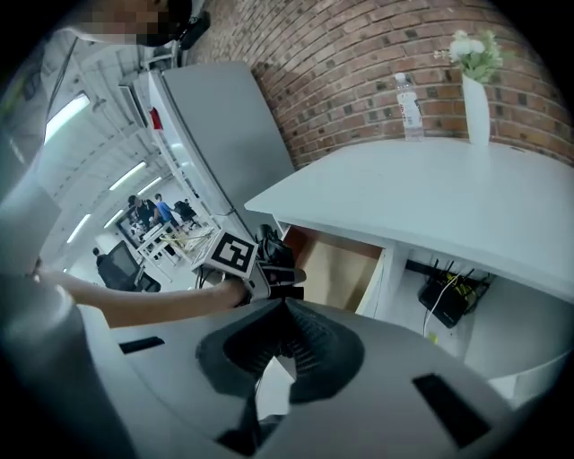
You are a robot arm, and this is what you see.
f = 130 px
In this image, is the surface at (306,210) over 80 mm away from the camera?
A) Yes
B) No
A
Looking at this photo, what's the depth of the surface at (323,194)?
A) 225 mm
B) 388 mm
A
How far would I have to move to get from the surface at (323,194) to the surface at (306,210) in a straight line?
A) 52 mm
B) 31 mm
A
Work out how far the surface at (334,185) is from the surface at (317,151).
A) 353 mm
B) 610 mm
B
